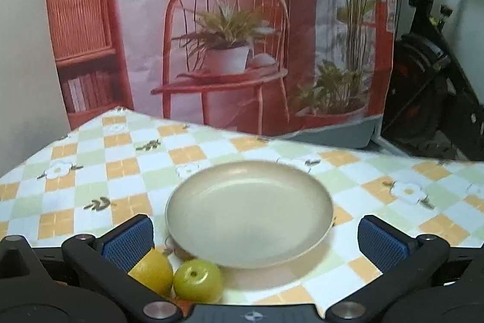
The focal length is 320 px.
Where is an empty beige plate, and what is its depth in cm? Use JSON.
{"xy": [249, 221], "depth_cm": 37.7}
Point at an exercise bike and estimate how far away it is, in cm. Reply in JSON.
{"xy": [471, 104], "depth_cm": 89.7}
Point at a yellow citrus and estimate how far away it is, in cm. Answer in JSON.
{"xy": [153, 270], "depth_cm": 25.4}
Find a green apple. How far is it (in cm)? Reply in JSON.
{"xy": [198, 281], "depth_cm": 25.6}
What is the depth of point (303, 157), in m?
0.518
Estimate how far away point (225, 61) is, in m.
0.998
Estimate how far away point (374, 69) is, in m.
1.238
